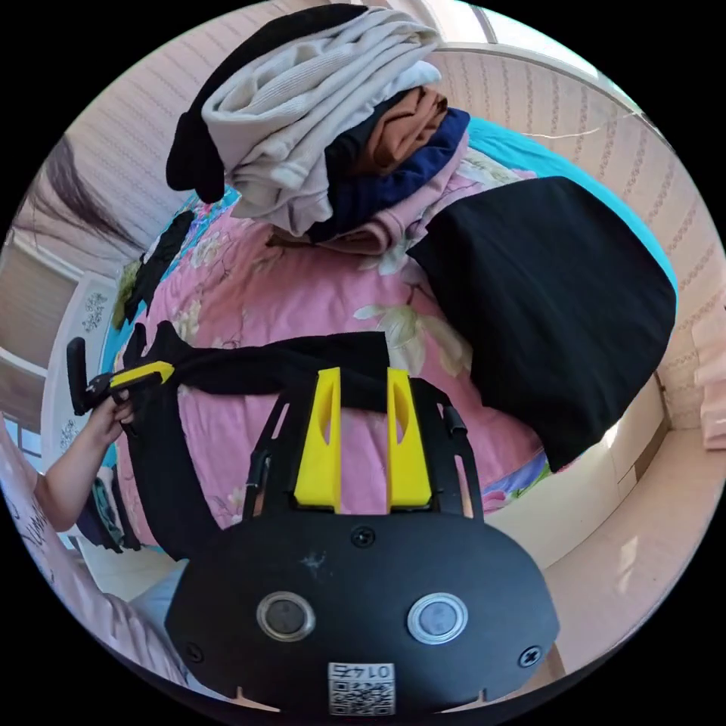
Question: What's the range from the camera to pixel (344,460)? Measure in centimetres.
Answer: 21.7

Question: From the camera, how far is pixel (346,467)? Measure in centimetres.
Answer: 21.6

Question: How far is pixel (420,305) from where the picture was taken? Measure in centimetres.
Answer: 22.6

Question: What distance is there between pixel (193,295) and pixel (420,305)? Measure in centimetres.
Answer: 52.0

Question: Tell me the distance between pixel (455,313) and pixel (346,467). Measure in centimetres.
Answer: 19.2

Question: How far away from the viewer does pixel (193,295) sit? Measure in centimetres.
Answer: 40.4

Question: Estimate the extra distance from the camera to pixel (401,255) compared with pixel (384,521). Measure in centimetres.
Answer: 20.1

